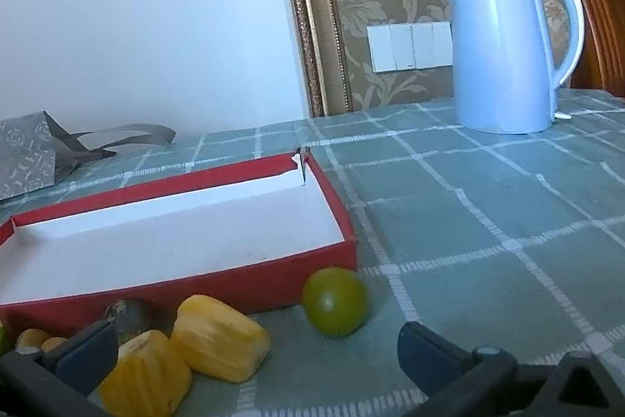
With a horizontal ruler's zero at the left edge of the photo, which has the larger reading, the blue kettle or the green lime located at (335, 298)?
the blue kettle
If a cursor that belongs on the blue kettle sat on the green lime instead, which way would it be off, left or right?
left
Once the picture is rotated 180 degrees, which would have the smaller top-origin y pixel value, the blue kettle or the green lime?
the green lime
